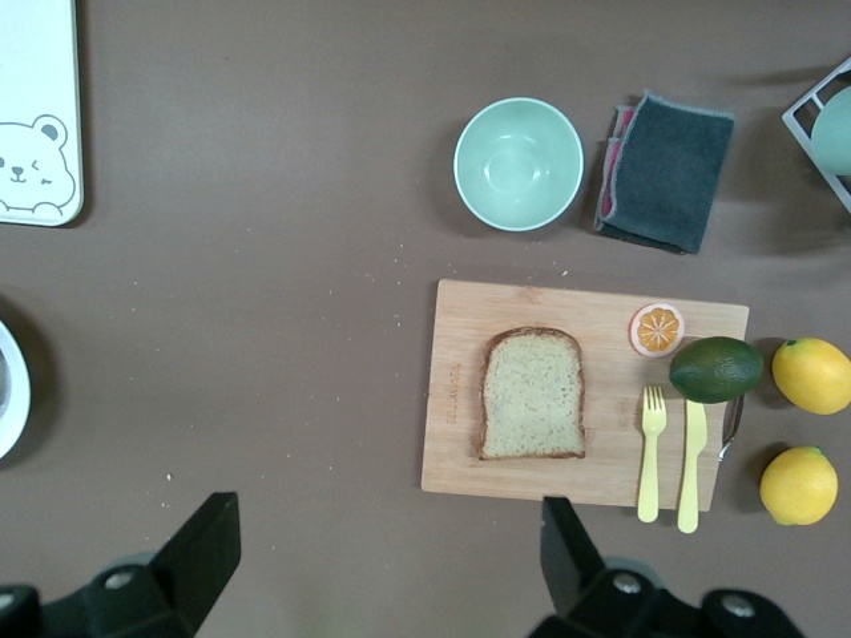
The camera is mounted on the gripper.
To grasp the blue bowl @ (519, 152), what opening width is needed?
0.120 metres.

Camera-to-plate @ (13, 366) range?
0.537 metres.

